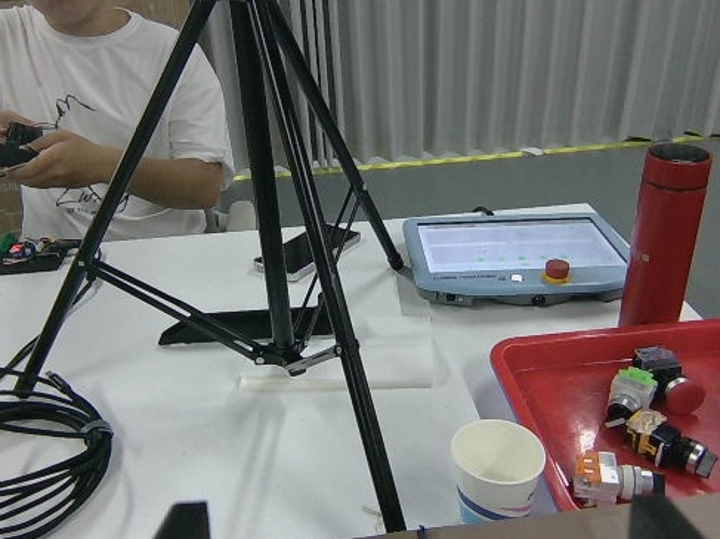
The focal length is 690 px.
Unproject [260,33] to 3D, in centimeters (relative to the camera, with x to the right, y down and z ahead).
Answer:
(-7.7, -18.5, 53.7)

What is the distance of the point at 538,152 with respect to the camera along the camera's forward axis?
3.469 m

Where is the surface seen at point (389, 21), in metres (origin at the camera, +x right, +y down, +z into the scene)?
(0.135, -1.137, 3.139)

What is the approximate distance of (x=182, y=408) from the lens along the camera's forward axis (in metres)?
0.720

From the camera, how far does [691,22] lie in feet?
10.791

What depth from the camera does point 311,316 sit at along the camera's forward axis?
0.785 meters

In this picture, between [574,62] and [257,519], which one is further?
[574,62]

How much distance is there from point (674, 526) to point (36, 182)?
1.115 metres

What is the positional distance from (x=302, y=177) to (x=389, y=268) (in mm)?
447

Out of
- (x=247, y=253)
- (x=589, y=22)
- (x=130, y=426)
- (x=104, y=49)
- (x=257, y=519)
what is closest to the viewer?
(x=257, y=519)

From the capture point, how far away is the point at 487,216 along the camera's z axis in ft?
3.358

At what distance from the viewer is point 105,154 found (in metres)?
1.135

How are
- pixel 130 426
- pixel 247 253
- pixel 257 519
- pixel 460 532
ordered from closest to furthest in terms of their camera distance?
pixel 460 532, pixel 257 519, pixel 130 426, pixel 247 253

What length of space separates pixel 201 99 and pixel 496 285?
831 millimetres

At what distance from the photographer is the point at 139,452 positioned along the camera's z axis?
66.5 cm

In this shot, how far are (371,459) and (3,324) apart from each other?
59.3cm

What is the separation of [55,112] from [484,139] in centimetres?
246.3

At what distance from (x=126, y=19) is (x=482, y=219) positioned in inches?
32.19

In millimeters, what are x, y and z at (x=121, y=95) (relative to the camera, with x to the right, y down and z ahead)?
(-464, -341, 1343)

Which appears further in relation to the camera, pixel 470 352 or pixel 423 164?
pixel 423 164

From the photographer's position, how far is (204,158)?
1.402 m

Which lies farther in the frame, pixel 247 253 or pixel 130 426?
pixel 247 253

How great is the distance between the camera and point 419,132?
3.400 meters
